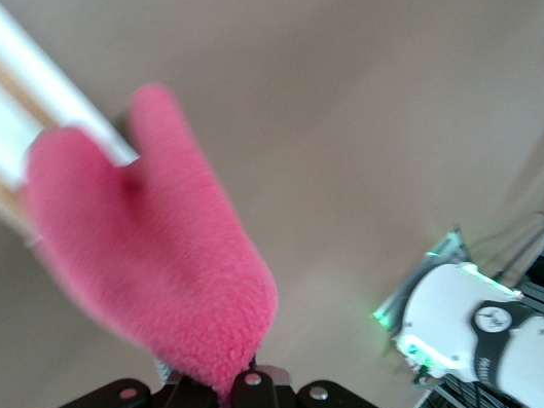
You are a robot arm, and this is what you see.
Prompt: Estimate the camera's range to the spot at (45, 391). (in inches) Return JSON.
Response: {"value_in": 14.1}

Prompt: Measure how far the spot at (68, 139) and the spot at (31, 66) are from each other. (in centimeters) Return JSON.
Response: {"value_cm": 11.1}

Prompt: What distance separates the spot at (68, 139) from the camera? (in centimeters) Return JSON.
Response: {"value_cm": 22.3}

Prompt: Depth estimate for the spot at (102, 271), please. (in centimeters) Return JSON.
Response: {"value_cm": 16.5}

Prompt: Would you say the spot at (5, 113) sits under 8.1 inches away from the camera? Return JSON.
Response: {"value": false}

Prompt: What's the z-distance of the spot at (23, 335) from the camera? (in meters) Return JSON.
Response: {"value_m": 0.335}

